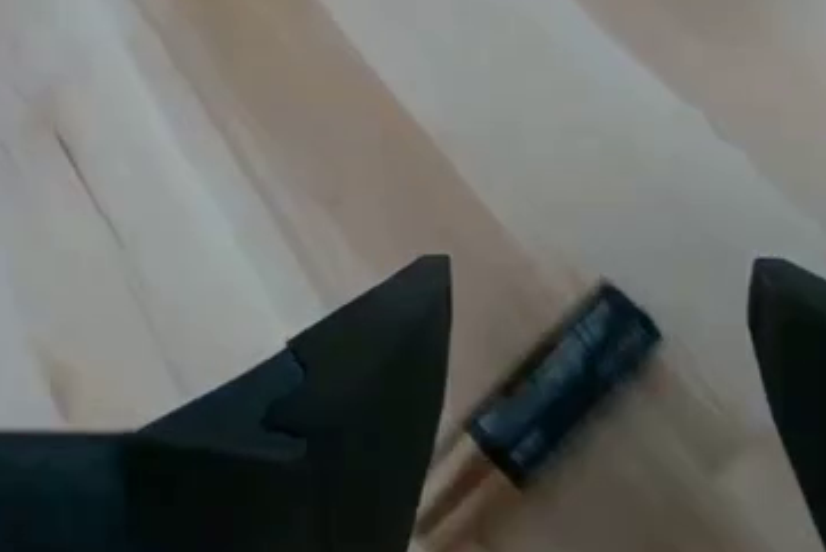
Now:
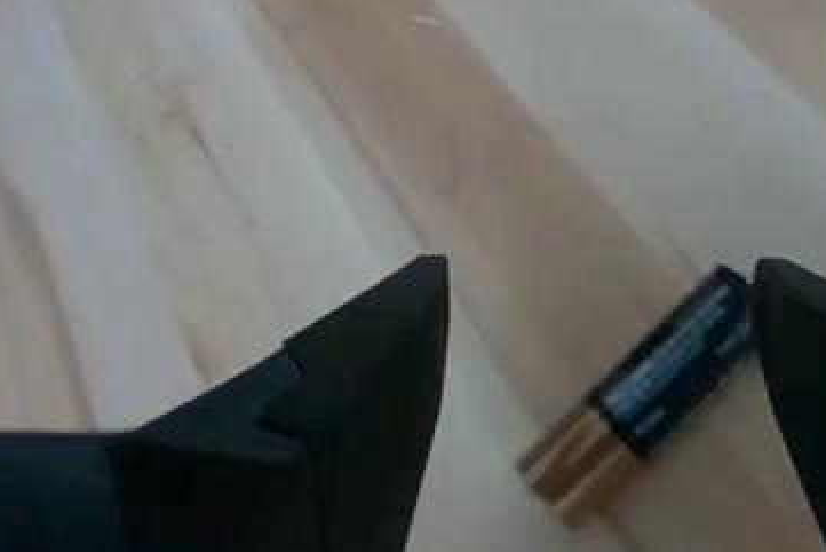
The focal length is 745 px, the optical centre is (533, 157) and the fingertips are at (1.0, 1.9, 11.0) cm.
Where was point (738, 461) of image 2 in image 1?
[625, 484]
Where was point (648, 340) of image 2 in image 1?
[526, 360]
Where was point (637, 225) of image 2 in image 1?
[522, 239]
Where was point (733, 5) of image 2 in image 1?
[625, 19]
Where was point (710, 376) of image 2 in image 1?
[591, 396]
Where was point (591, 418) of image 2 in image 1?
[466, 443]
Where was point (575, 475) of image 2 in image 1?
[448, 503]
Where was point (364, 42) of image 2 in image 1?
[251, 49]
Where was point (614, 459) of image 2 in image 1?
[490, 485]
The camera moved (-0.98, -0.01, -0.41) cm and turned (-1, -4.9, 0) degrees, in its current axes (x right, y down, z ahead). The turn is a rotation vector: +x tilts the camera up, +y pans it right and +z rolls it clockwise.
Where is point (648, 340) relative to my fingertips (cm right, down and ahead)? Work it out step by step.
Match in image 1: (526, 360)
Lens distortion: small
Corrected for the turn = (526, 360) rotated by (1, 4.9, 0) degrees = (590, 347)
Parallax in x = 590 - 648 = -58 px
Pixels from centre = 590 - 533 = 57 px
Depth = (focal length * move right - pixels from centre * move ahead) / parallax = (745 * (-0.98) - 57 * (-0.41)) / (-58) = (-730.1 - (-23.37)) / (-58) = -706.73 / (-58) = 12.2 cm
Right of the camera = (x - centre x) * depth / focal length = (648 - 533) * 12.2 / 745 = 1.9 cm
Down from the camera = (y - centre y) * depth / focal length = (340 - 157) * 12.2 / 745 = 3.0 cm
Offset = (right, down, depth) - fingertips = (1.9, 3.0, 12.2) - (1.0, 1.9, 11.0) = (0.9, 1.1, 1.2) cm
Between the fingers? maybe
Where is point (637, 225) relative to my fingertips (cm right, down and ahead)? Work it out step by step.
Match in image 1: (522, 239)
Lens distortion: small
Corrected for the turn = (522, 239) rotated by (1, 4.9, 0) degrees = (586, 226)
Parallax in x = 586 - 637 = -51 px
Pixels from centre = 586 - 533 = 53 px
Depth = (focal length * move right - pixels from centre * move ahead) / parallax = (745 * (-0.98) - 53 * (-0.41)) / (-51) = (-730.1 - (-21.73)) / (-51) = -708.37 / (-51) = 13.9 cm
Right of the camera = (x - centre x) * depth / focal length = (637 - 533) * 13.9 / 745 = 1.9 cm
Down from the camera = (y - centre y) * depth / focal length = (225 - 157) * 13.9 / 745 = 1.3 cm
Offset = (right, down, depth) - fingertips = (1.9, 1.3, 13.9) - (1.0, 1.9, 11.0) = (0.9, -0.6, 2.9) cm
Between the fingers? no
